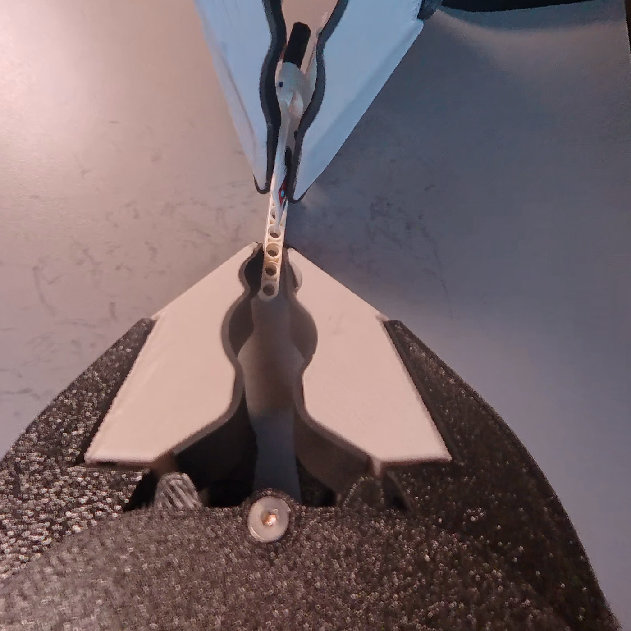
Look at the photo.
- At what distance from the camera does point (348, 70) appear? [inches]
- The camera is 3.9 inches from point (348, 70).
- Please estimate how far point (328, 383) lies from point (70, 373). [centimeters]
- It comes to 10.2 centimeters.
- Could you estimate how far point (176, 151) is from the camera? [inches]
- Maybe 5.8 inches.
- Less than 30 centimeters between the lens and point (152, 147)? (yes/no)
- Yes
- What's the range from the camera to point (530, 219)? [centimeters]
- It's about 19.1 centimeters away.
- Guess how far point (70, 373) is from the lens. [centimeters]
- Its depth is about 12.5 centimeters.
